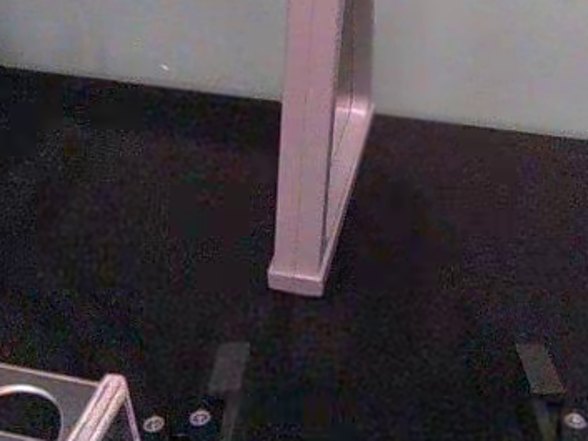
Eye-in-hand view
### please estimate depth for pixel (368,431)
25.8 cm.

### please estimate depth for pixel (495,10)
38.4 cm.

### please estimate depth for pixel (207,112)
44.3 cm.

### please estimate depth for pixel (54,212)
35.9 cm.

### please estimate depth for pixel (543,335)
29.3 cm.

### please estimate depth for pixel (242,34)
43.8 cm.

